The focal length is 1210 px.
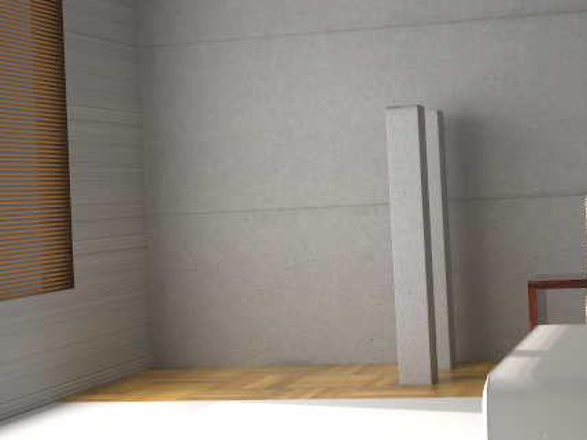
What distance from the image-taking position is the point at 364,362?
8.41 metres

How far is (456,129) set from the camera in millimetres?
8153

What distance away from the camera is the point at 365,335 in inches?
331

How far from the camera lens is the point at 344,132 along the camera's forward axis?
331 inches

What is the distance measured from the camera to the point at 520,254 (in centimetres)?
804

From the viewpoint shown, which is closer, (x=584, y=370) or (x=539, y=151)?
(x=584, y=370)

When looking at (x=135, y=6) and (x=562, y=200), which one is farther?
(x=135, y=6)

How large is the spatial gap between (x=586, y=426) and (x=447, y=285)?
12.7ft

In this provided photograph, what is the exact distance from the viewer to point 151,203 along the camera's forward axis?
8.88 m

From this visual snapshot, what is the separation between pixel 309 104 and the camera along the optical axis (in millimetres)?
8477

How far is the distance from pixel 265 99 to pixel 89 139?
1.26m

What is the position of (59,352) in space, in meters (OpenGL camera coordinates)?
(-1.42, -0.81, -7.68)

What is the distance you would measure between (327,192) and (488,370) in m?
1.71

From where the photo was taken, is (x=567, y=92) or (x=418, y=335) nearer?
(x=418, y=335)

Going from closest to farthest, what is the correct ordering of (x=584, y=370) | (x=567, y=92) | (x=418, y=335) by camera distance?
(x=584, y=370), (x=418, y=335), (x=567, y=92)

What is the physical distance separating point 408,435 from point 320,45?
345 cm

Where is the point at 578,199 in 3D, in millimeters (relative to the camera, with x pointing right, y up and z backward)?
(1886, 134, -7910)

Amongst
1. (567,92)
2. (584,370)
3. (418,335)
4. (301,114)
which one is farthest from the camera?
(301,114)

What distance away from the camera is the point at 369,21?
8.32m

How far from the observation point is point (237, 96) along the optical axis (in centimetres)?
864

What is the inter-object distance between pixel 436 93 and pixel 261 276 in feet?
5.86

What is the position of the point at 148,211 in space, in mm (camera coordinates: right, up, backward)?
(-1031, 65, -8885)

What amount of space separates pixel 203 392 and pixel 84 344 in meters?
0.91
